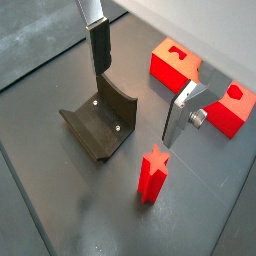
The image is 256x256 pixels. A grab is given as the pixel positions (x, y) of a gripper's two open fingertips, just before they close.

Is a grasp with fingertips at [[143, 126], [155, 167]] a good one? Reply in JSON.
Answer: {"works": false, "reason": "finger_hits_object"}

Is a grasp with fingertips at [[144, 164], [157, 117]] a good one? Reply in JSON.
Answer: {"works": false, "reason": "finger_hits_object"}

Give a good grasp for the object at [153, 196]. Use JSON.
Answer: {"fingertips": [[135, 161], [171, 182]]}

